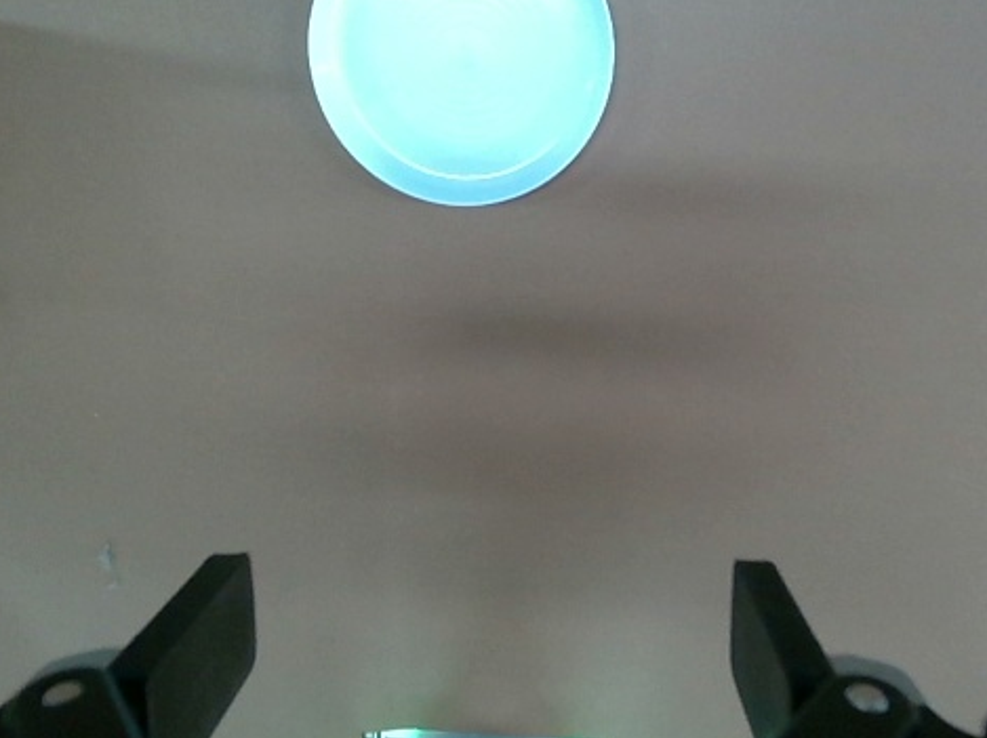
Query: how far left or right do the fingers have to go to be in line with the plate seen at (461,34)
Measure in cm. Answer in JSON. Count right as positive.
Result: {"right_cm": -4.3}
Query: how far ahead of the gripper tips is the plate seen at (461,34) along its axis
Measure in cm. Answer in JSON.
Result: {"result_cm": 36.4}
